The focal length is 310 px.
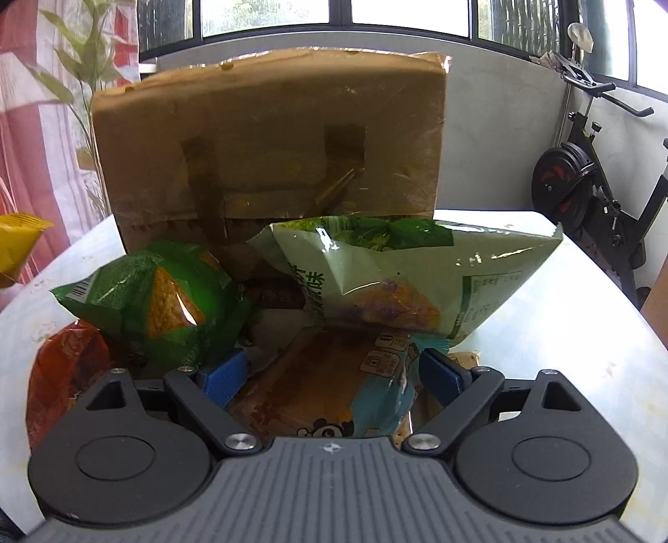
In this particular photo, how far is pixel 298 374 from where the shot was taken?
0.171m

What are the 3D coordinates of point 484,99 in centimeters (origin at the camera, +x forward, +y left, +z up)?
(133.2, -82.0, 94.5)

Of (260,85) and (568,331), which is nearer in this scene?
(260,85)

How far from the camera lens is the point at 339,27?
1203 millimetres

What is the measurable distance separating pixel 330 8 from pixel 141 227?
5.265 ft

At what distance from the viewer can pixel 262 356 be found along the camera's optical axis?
251 mm

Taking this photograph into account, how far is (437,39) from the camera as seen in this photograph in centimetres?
116.0

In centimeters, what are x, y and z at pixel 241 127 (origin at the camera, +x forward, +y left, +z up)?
(20.0, 6.5, 10.7)

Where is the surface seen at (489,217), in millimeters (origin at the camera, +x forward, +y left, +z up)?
(487, -272, 102)

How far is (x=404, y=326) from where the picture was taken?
0.562 feet

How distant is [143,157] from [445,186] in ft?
5.445

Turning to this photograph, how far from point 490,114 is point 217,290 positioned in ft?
5.725

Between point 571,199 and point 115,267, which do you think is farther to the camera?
point 571,199

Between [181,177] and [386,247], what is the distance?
0.175m

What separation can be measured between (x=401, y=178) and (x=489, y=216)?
35.3 centimetres

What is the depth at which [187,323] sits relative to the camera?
17.3 cm

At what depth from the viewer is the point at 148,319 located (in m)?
0.166

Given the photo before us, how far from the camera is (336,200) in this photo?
0.232 meters

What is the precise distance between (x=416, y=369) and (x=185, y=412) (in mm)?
136

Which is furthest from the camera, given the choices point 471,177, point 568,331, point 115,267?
point 471,177

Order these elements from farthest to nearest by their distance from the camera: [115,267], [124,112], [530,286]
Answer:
[530,286] > [124,112] > [115,267]

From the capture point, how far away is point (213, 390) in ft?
0.329

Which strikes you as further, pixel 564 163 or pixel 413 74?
pixel 564 163
